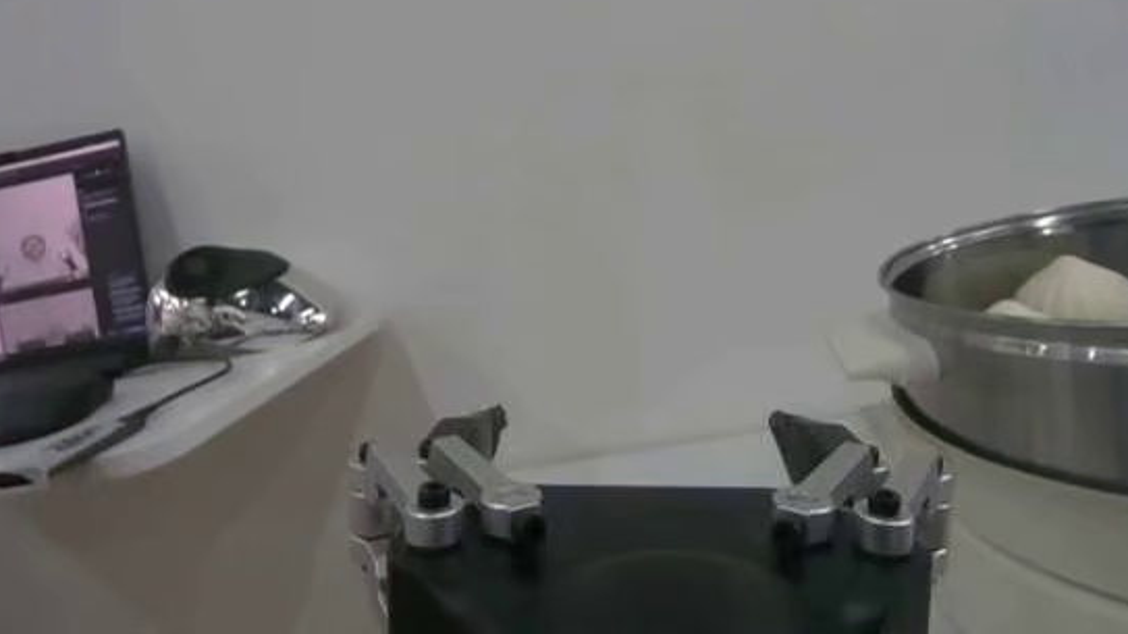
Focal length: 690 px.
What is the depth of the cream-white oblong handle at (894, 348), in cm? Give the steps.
Real size ≈ 5.5 cm
Edges: (829, 348), (931, 348)
Size in pixels = 931 - 829 = 102 px
Distance = focal length * real size / size in pixels = 690 * 5.5 / 102 = 37.2 cm
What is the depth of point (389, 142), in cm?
75.9
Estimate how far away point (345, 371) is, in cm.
80.3
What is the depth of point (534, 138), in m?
0.739
